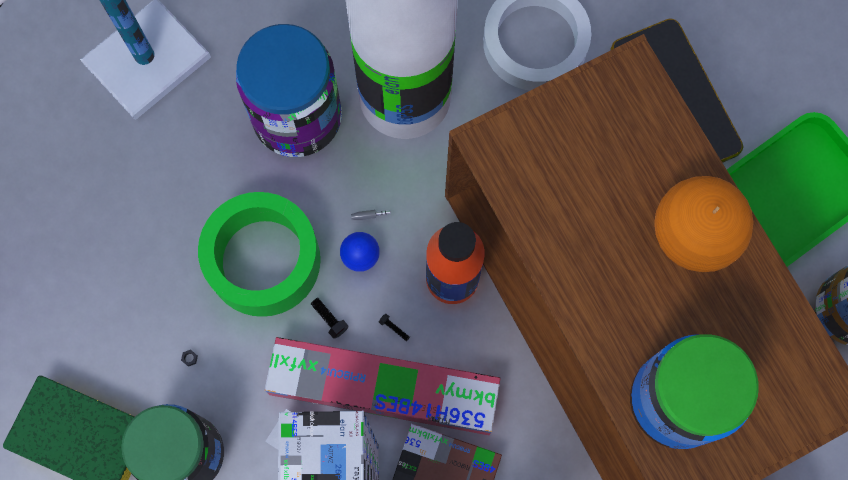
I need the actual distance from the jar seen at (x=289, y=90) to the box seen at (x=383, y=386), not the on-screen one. It comes to 11in.
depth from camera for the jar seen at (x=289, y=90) Estimated at 39in.
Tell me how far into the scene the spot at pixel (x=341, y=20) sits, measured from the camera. The camera is 45in from the spot at pixel (x=341, y=20).
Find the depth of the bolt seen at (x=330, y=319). I'd say 42in.
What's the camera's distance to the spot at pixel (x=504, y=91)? About 45in.
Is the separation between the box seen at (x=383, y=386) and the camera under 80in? Yes
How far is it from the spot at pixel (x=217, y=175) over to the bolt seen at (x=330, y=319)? It's about 7in.
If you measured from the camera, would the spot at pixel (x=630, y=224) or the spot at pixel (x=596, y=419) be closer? The spot at pixel (x=630, y=224) sits closer.
